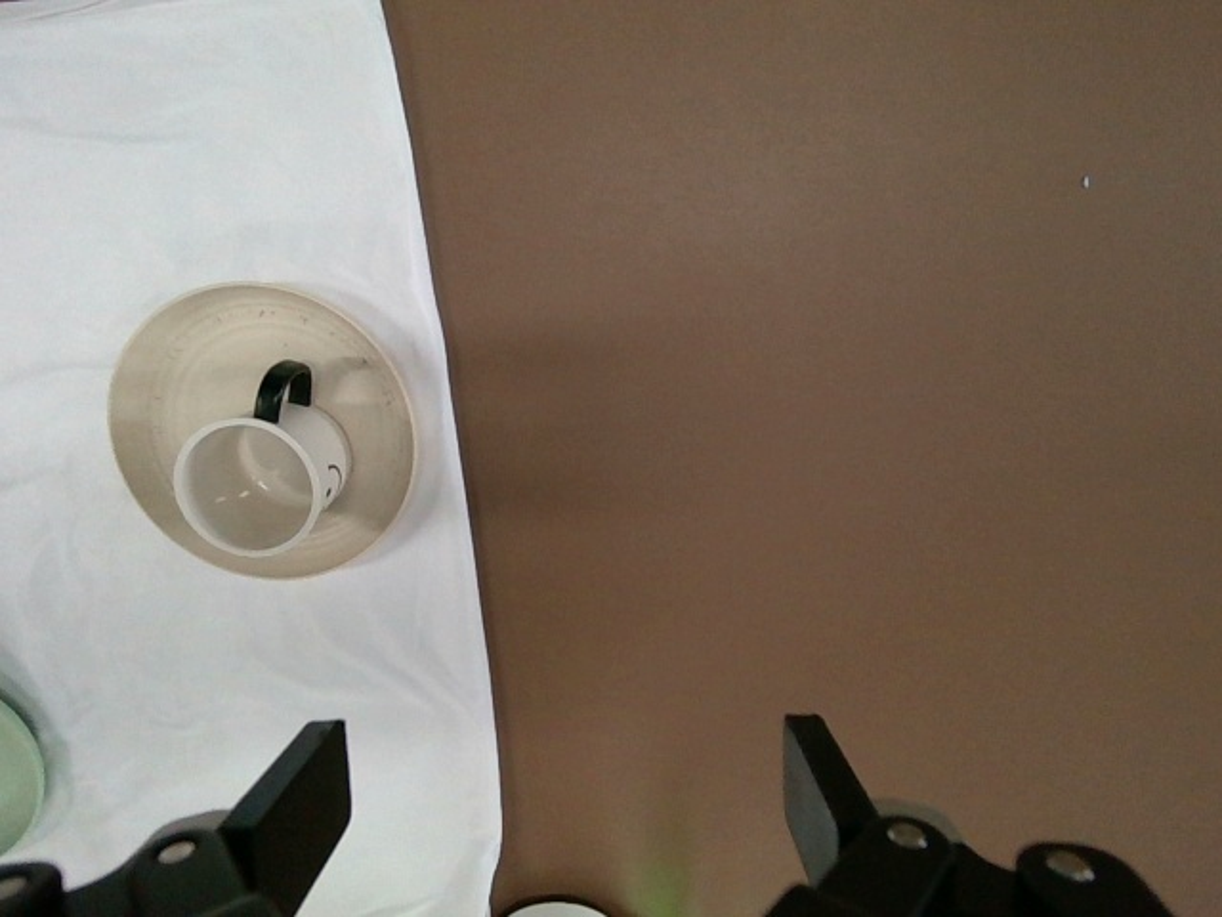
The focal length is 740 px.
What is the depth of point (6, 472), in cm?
57.8
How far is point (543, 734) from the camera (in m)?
0.65
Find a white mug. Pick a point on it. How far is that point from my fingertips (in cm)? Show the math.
Where the fingertips would meet: pixel (567, 730), depth ≈ 16.4 cm
White mug: pixel (256, 478), depth ≈ 57.4 cm
Forward = object depth - fingertip depth = 57.4 - 16.4 = 41.0 cm
Right of the fingertips ≈ -26.9 cm
Down from the fingertips ≈ -4.6 cm
Straight-line distance = √(forward² + right² + down²) = √(41.0² + (-26.9)² + (-4.6)²) = 49.3 cm
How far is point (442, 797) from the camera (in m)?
0.66
